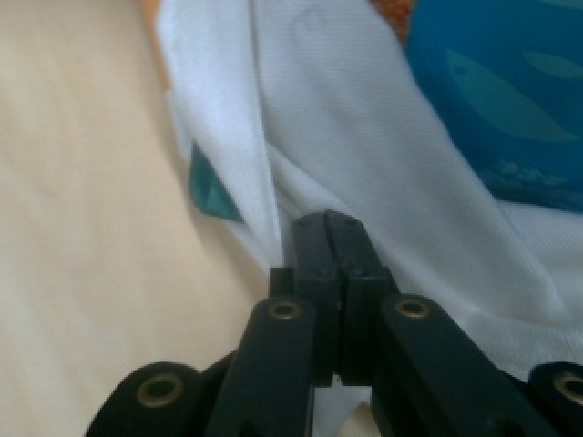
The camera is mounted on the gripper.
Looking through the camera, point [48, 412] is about 13.5 cm away.
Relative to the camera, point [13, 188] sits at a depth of 15.9 cm.
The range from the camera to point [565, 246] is 11.1 cm.
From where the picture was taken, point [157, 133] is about 17.1 cm away.
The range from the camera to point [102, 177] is 16.4 cm.
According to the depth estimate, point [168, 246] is 15.6 cm from the camera.
